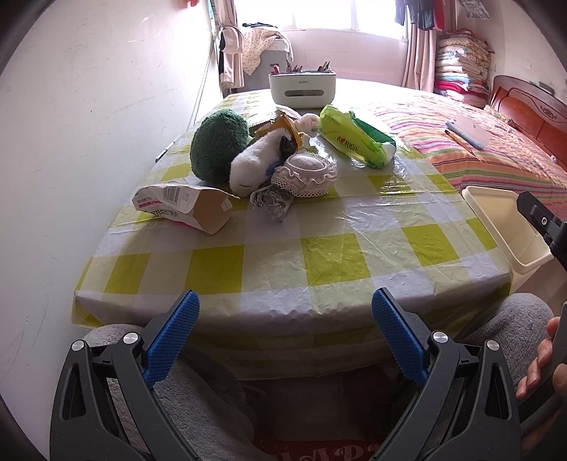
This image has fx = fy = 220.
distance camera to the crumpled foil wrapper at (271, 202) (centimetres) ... 24.3
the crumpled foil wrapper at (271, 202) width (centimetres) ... 3.1
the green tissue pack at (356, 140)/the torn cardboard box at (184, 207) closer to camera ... torn cardboard box
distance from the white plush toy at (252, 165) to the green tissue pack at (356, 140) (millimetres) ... 174
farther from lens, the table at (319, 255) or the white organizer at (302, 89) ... white organizer
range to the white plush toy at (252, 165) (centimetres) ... 22.9
